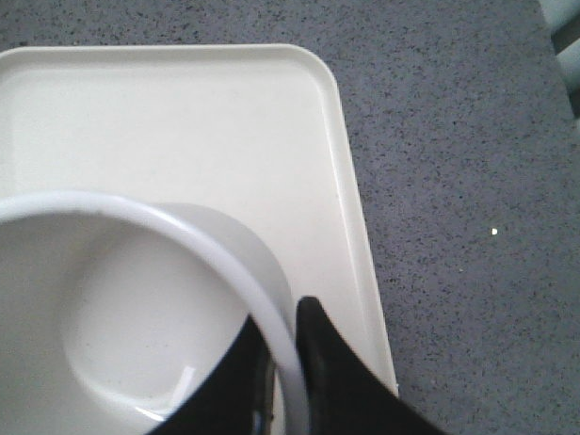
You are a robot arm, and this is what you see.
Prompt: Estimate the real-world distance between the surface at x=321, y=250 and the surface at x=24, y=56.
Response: They're about 210 millimetres apart.

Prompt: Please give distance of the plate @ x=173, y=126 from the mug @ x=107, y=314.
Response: Close to 160 millimetres.

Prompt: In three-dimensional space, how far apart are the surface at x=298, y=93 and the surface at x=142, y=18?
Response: Close to 112 millimetres.

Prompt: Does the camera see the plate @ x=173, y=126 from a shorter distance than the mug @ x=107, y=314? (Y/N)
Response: N

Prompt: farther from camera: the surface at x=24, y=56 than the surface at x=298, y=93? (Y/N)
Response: N

